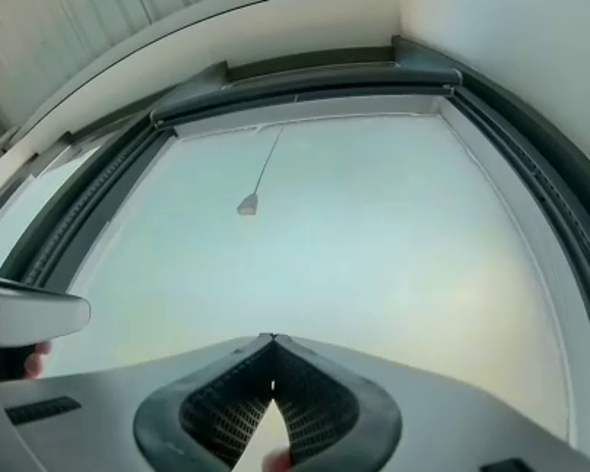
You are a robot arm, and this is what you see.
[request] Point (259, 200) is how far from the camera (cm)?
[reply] 36.8cm
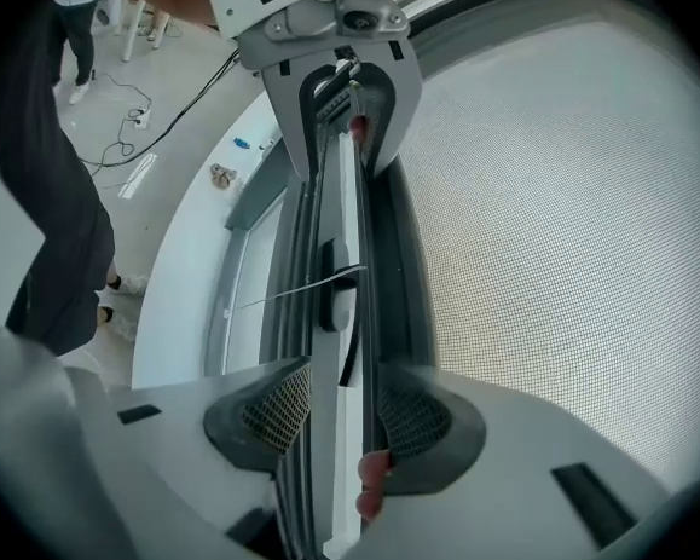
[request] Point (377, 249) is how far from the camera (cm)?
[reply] 11.9cm
